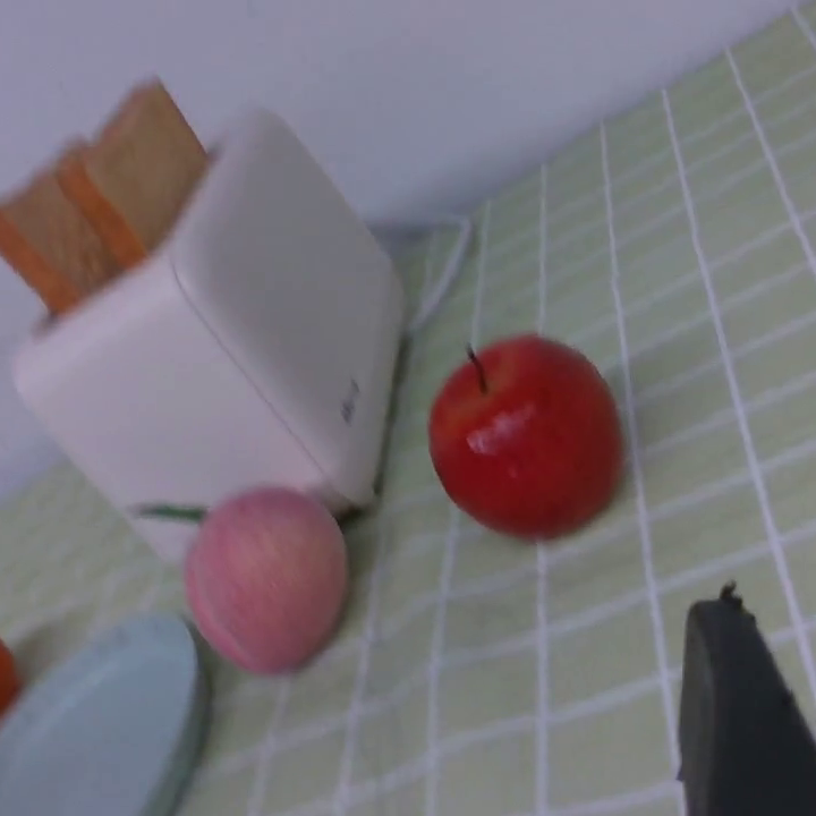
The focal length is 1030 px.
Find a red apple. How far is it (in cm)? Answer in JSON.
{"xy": [524, 411], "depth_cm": 40.2}
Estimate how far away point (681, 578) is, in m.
0.38
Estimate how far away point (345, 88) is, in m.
0.76
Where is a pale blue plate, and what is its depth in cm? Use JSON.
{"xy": [90, 749], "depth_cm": 54.2}
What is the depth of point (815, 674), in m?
0.31
